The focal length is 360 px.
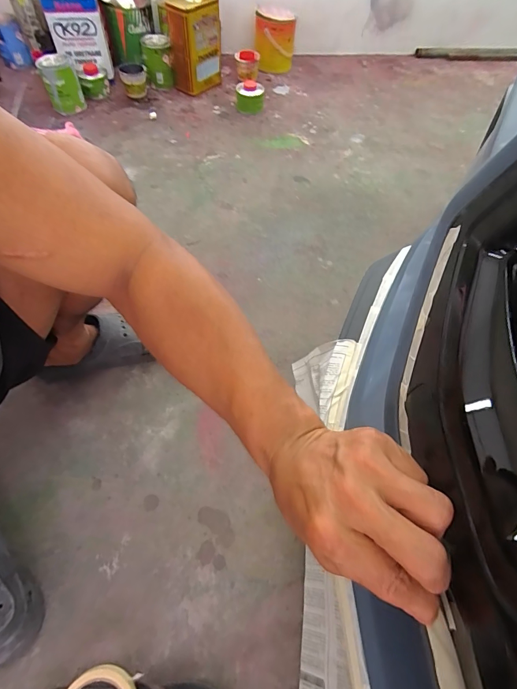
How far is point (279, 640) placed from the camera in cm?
51.1

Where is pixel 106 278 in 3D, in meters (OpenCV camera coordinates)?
(-0.115, -0.050, 0.272)

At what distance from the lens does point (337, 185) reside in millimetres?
1089

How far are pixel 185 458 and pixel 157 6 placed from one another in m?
1.551

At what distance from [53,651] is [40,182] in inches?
24.10

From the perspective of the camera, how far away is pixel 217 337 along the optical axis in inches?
10.93

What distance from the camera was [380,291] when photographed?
59.7cm

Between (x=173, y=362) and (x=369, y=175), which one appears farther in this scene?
(x=369, y=175)

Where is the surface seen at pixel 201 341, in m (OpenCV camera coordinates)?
(-0.044, -0.003, 0.277)

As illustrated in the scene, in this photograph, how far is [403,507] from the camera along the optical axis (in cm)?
19.8

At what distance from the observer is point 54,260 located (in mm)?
246

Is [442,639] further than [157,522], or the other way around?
[157,522]

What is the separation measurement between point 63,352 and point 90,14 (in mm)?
1232

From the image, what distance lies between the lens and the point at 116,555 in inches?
21.98

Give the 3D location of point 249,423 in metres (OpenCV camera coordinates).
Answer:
(-0.007, 0.059, 0.269)

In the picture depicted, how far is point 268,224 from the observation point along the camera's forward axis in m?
0.964

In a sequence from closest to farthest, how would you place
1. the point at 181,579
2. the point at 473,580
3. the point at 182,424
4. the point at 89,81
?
the point at 473,580 < the point at 181,579 < the point at 182,424 < the point at 89,81

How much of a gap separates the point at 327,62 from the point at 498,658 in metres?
1.846

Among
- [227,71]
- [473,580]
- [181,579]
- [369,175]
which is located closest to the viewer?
[473,580]

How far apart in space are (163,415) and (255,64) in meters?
1.324

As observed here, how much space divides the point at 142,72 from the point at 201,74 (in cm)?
20.2

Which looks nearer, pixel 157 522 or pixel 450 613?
pixel 450 613

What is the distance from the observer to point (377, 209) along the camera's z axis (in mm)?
1019
